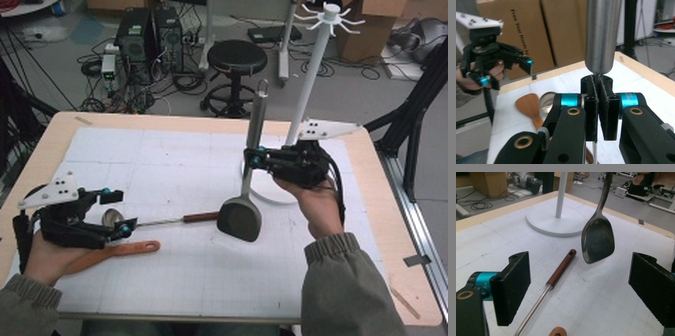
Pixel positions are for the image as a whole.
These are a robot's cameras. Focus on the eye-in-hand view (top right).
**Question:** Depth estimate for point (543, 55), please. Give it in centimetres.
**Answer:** 204.8 cm

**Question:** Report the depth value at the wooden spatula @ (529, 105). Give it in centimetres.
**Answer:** 48.8 cm

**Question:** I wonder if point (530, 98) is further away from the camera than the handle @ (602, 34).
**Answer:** Yes

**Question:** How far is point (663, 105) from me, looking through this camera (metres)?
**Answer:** 0.378 m

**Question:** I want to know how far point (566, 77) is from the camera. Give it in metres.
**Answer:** 0.601 m

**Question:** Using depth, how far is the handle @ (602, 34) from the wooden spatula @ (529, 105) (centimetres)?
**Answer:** 44.3 cm

